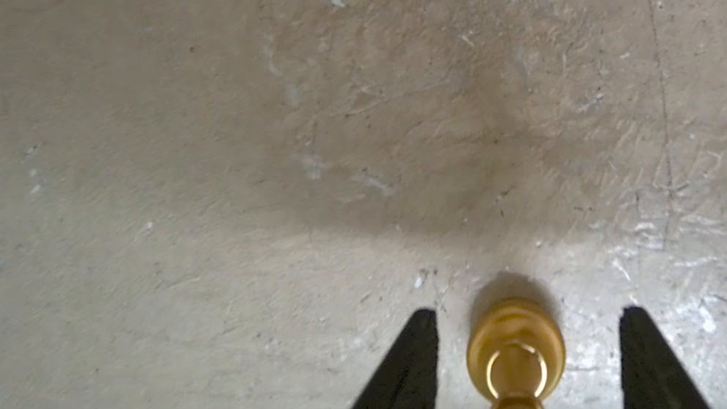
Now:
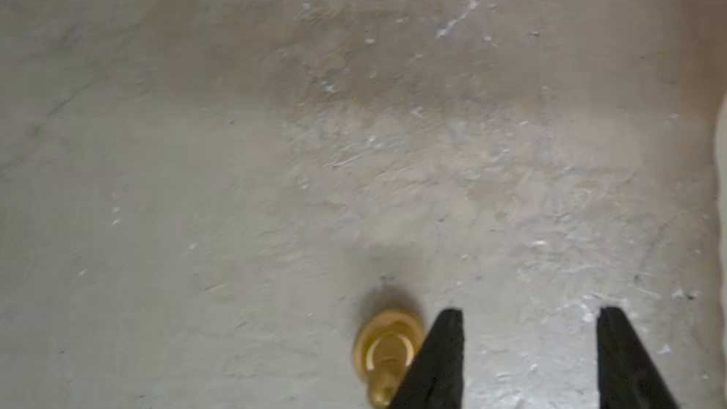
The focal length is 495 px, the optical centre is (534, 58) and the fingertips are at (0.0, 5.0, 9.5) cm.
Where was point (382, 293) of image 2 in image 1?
[423, 292]
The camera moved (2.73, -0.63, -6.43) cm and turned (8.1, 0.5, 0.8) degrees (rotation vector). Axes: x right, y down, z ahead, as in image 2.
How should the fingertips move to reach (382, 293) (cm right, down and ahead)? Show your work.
In image 1: (423, 292)
Lens distortion: small
Corrected for the turn = (423, 292) rotated by (-8.1, -0.5, -0.8) degrees = (413, 387)
Disparity in y = 387 - 293 = 94 px
Pixels from centre = 387 - 58 = 329 px
Depth = (focal length × move down - pixels from centre × move ahead) / disparity = (495 × (-0.63) - 329 × (-6.43)) / 94 = (-311.85 - (-2115.47)) / 94 = 1803.62 / 94 = 19.2 cm
Right of the camera ≈ -5.9 cm
Down from the camera ≈ 8.6 cm
From the fingertips = (right, down, depth) - fingertips = (-5.9, 8.6, 19.2) - (0.0, 5.0, 9.5) = (-5.9, 3.6, 9.7) cm
If I closed now, would that point be between the fingertips? no
